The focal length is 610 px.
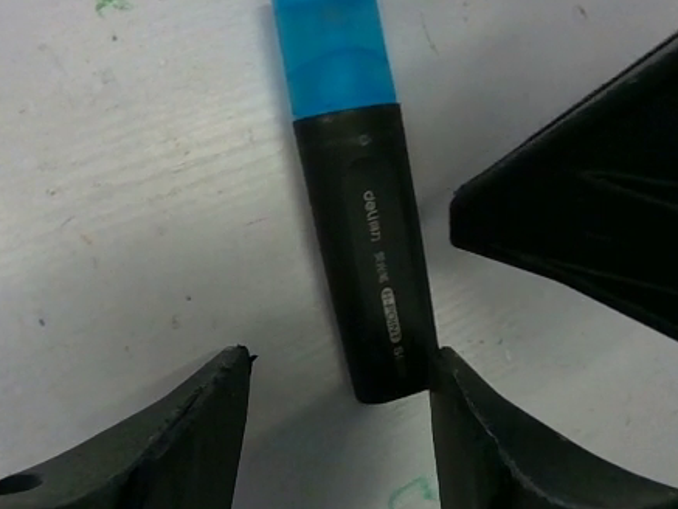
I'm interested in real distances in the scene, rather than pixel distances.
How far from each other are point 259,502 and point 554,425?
8.9 centimetres

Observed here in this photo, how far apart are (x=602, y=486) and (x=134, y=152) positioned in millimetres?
123

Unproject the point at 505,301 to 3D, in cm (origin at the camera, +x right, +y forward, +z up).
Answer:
(4.8, 17.2, -1.4)

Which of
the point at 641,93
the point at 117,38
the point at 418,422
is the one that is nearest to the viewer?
the point at 641,93

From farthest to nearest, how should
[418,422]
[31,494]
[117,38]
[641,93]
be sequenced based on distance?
[418,422]
[117,38]
[641,93]
[31,494]

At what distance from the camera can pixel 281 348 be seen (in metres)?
0.16

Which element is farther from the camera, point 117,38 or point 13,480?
point 117,38

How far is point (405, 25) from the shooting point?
0.16m

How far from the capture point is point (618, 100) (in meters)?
0.10

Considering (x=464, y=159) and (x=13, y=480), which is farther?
(x=464, y=159)

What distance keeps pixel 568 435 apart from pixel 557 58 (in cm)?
11.3

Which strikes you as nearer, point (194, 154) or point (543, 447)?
point (543, 447)

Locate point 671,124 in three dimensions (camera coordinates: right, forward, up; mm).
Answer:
(56, 97, 22)

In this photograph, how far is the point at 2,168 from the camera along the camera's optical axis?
14.0 centimetres

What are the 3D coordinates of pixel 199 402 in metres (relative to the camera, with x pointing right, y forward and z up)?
(-0.024, 0.108, -0.026)

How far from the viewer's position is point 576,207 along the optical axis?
116 millimetres

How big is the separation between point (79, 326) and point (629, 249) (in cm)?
12.2

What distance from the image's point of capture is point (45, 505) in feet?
0.21

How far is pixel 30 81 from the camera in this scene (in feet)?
0.46

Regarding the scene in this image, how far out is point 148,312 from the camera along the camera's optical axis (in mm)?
148

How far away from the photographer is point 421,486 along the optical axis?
0.548 ft

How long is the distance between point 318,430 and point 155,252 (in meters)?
0.06
